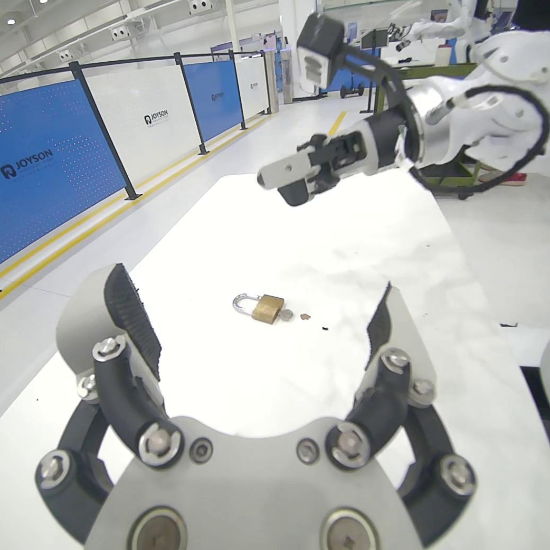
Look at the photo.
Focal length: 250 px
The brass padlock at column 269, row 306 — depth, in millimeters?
361mm.
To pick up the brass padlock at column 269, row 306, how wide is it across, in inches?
1.7in.
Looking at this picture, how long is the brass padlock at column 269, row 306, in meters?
0.096m.
